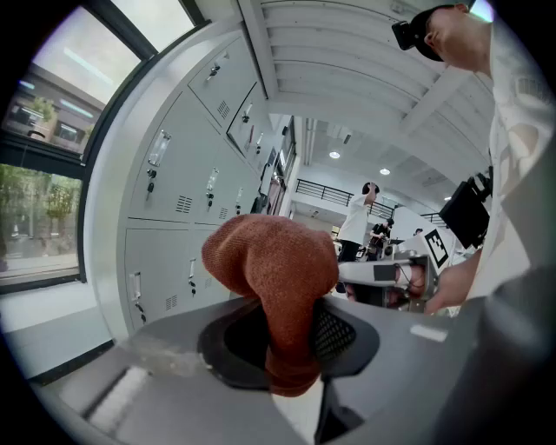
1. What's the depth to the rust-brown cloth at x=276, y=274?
77 mm
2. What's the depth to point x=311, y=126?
3844 mm
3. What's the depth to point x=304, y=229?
95 mm
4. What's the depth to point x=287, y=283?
74 mm
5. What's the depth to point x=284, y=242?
84 mm
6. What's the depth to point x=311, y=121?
3705 mm
